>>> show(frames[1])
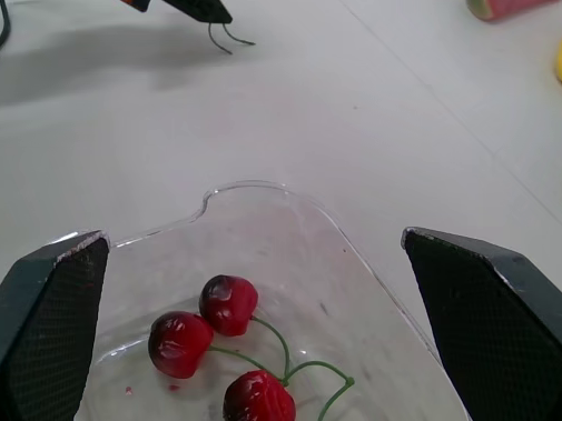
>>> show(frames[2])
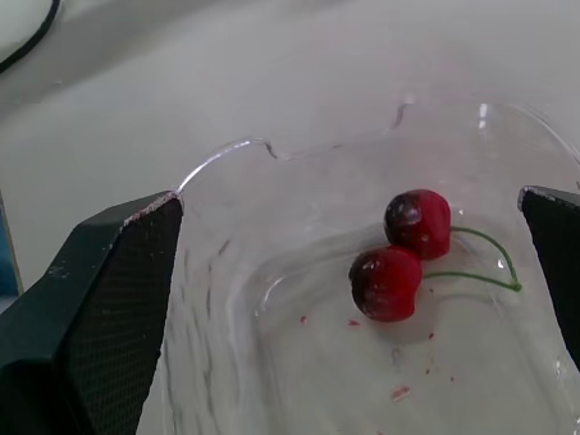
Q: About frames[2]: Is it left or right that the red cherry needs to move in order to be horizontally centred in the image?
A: left
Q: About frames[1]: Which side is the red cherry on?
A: left
